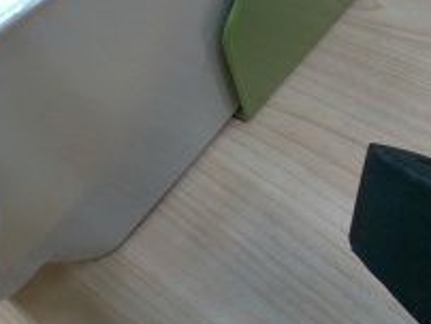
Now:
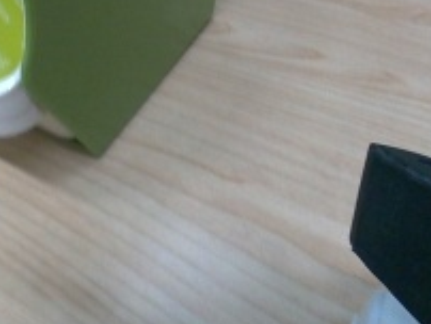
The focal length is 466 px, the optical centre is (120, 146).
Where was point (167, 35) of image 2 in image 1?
[325, 6]
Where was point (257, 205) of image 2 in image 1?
hidden
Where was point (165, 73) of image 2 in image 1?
[312, 45]
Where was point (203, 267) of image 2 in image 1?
hidden
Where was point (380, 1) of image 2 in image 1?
out of view
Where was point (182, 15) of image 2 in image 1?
out of view
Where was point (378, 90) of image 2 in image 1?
out of view
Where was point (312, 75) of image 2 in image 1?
out of view
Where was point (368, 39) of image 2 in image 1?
out of view
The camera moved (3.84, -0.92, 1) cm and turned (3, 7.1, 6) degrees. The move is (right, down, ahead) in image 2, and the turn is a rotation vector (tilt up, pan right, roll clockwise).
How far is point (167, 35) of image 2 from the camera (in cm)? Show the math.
In image 1: (325, 6)
Lens distortion: small
With the camera's turn undone = (325, 6) rotated by (-3, -7.1, -6) degrees = (244, 21)
Parallax in x = 244 - 167 = 77 px
Pixels from centre = 244 - 120 = 124 px
Depth = (focal length * move right - pixels from centre * move ahead) / parallax = (466 * 3.84 - 124 * 1) / 77 = (1789.44 - 124) / 77 = 1665.44 / 77 = 21.6 cm
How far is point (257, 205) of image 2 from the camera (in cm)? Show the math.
In image 1: hidden, so can't triangulate
Depth by eye ≈ 18.0 cm
